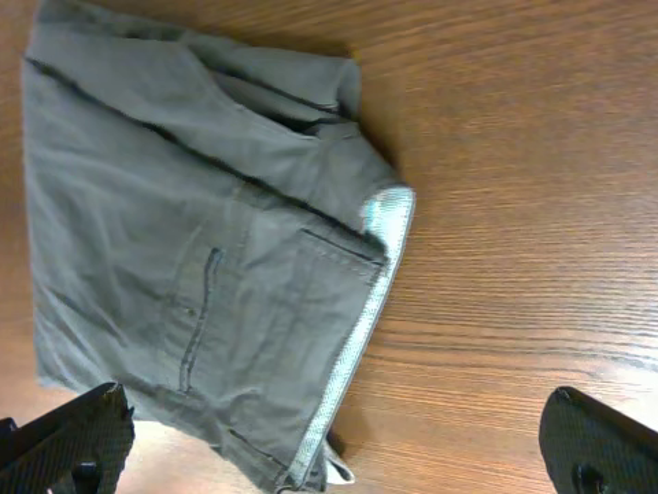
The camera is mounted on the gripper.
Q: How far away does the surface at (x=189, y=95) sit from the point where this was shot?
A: about 26.2 cm
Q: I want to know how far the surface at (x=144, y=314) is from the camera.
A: about 31.4 cm
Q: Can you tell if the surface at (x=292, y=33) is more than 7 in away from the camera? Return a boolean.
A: true
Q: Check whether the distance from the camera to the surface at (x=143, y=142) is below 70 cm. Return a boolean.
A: true
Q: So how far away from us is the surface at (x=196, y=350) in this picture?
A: about 30.2 cm
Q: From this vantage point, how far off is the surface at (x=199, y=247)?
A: about 28.3 cm
